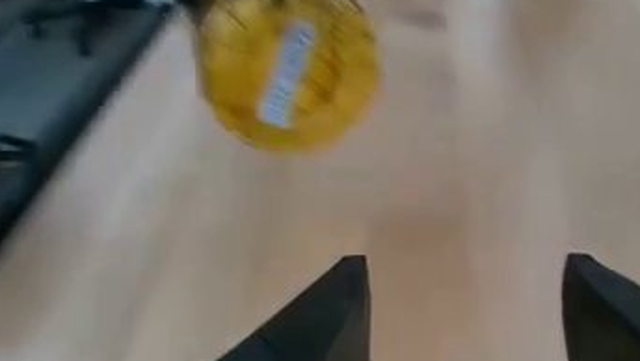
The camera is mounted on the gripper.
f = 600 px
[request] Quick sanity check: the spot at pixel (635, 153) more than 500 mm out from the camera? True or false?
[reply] False.
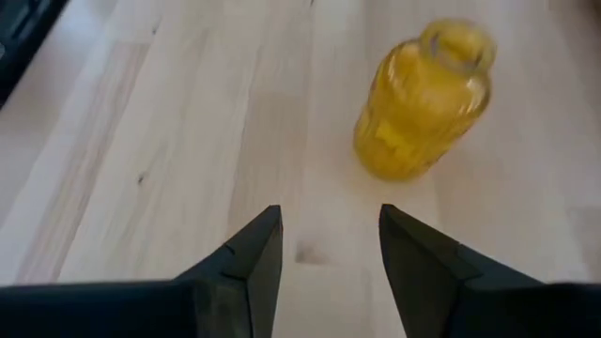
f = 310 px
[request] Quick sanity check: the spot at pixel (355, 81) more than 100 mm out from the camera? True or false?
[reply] True.
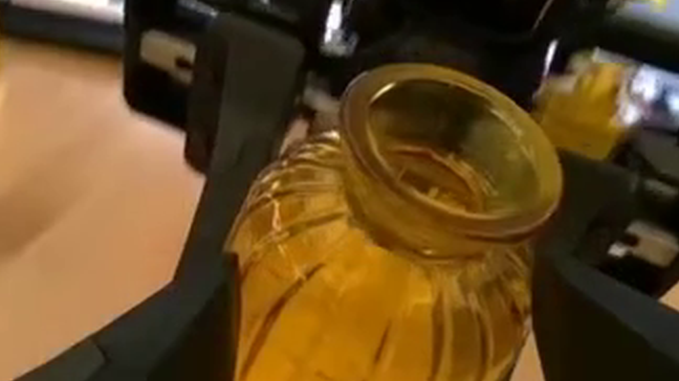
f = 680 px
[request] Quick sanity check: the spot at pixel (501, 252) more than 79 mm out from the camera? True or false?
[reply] True.
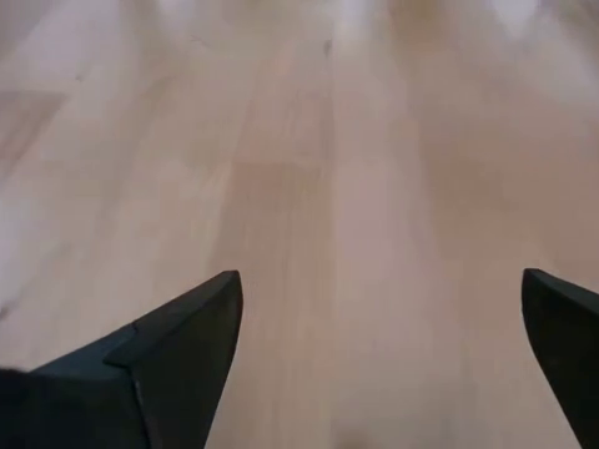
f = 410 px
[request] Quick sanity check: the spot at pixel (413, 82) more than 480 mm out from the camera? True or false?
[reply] False.
